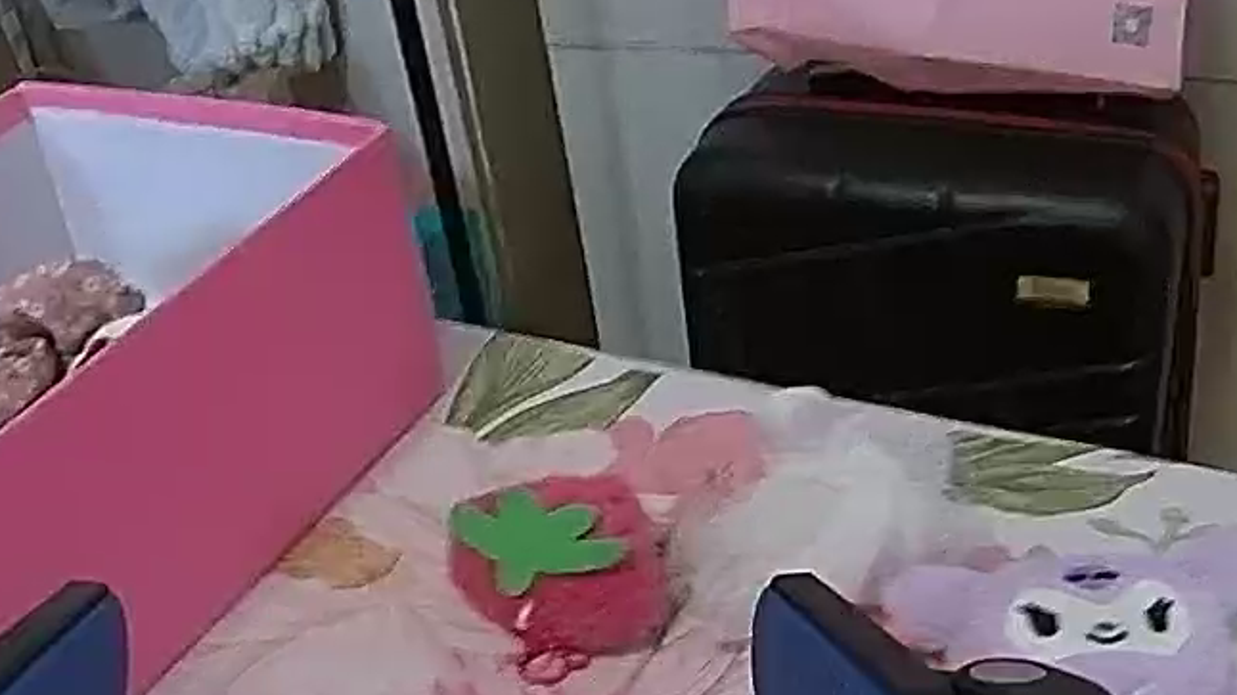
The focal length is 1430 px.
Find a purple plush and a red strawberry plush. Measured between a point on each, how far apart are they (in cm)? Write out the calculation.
Purple plush: pixel (1130, 619), depth ~ 32.1 cm
Red strawberry plush: pixel (556, 558), depth ~ 39.7 cm
Gap in the image plane ~ 14.0 cm
Depth gap = 39.7 - 32.1 = 7.6 cm
Straight-line distance = sqrt(gap in the image plane**2 + depth gap**2) = sqrt(14.0**2 + 7.6**2) = 15.9 cm
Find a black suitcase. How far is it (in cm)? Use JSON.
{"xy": [948, 255], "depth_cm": 87.0}
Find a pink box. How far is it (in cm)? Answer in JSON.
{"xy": [278, 360], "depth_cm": 45.3}
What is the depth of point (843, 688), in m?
0.11
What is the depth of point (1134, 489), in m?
0.41
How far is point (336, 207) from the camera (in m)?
0.46
